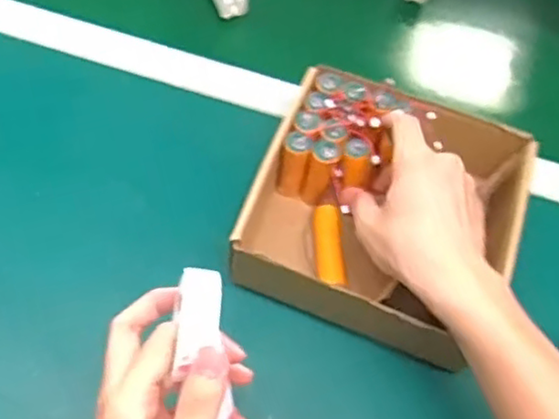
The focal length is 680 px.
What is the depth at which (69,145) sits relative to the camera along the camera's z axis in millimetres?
656

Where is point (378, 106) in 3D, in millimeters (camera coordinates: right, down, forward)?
(81, -85, 560)

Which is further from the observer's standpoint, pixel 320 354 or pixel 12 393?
pixel 12 393

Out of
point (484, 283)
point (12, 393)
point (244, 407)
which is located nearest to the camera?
point (484, 283)

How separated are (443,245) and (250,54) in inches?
12.51

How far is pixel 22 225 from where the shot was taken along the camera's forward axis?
0.650 meters

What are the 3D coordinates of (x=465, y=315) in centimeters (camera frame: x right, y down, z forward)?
(11.3, 6.4, 42.3)

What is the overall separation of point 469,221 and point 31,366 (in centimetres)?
43.5

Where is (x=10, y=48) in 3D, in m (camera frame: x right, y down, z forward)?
(-0.264, -0.158, 0.650)

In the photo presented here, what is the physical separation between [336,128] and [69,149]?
0.275 meters

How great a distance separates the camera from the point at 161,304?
1.272 feet

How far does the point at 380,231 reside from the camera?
1.544ft

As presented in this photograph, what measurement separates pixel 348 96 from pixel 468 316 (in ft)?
0.734

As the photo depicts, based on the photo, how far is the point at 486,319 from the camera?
1.364 ft

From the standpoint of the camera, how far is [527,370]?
0.404m

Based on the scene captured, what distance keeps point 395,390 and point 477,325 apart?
0.422 ft

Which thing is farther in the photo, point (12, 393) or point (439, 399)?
point (12, 393)

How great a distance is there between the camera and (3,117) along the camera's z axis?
64.5 centimetres

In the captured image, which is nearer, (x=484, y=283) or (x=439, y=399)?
(x=484, y=283)

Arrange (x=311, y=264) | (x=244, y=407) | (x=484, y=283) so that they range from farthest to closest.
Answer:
(x=311, y=264) → (x=244, y=407) → (x=484, y=283)

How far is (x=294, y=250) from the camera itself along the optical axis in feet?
1.881

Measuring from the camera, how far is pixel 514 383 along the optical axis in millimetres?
408

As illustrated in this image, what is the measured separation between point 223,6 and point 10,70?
0.218 m
